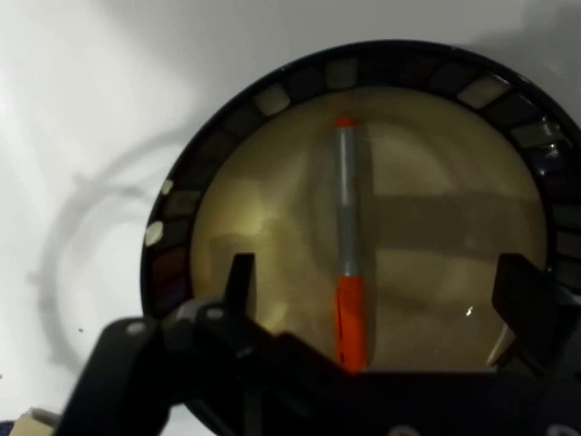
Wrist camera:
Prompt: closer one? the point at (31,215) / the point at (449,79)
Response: The point at (449,79)

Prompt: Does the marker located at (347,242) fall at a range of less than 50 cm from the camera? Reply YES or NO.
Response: YES

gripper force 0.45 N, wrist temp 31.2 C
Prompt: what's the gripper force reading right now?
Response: 0.45 N

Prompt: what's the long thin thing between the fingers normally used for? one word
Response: Writing

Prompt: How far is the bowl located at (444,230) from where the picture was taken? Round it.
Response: 23 cm

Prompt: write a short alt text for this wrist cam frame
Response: A grey and orange marker lies in a round dish with a dark tiled rim, with black gripper fingers in front.

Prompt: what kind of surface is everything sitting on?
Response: It's all on a plain white surface.

